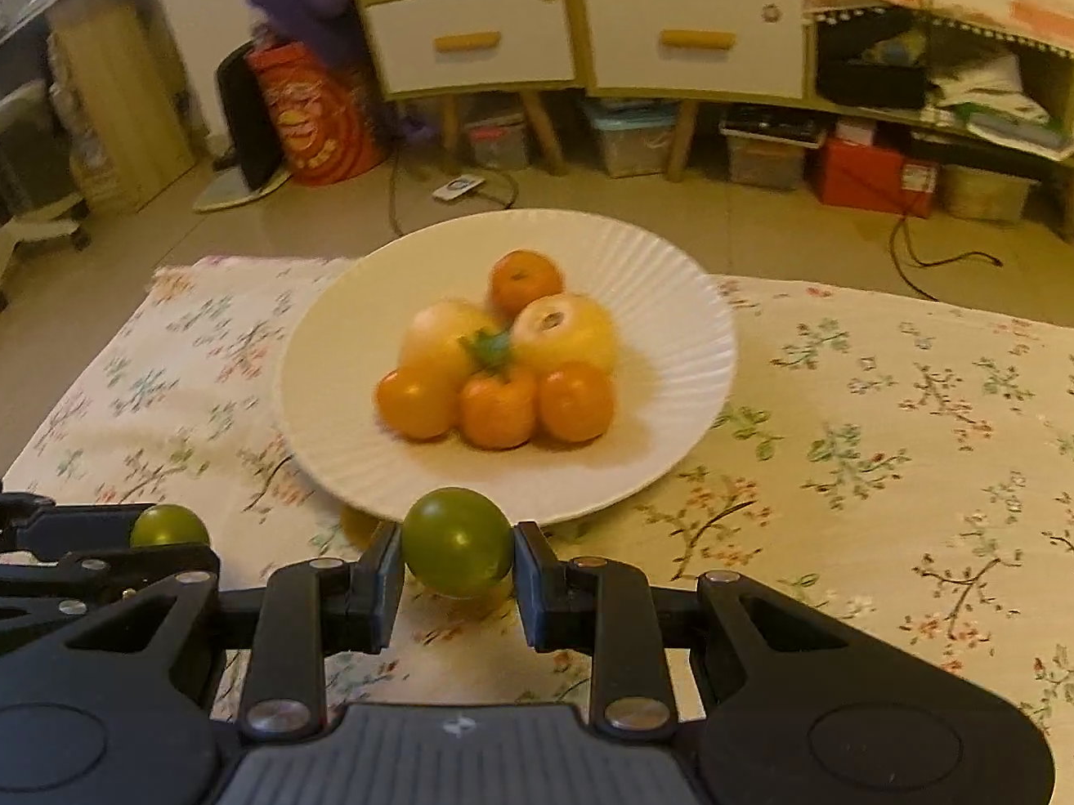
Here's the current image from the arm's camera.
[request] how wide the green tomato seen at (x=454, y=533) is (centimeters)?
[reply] 2.4 cm
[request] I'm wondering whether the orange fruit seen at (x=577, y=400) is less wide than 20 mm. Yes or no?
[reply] no
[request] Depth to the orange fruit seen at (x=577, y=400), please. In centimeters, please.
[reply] 23.2 cm
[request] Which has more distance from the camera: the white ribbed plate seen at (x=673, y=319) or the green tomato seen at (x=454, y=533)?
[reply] the white ribbed plate
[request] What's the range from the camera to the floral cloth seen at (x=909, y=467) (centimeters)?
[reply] 21.4 cm
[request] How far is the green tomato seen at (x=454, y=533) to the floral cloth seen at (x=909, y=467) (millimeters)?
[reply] 217 mm
